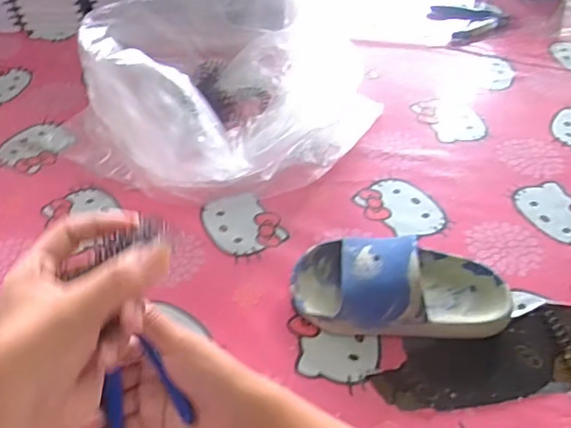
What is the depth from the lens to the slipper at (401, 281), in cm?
41.8
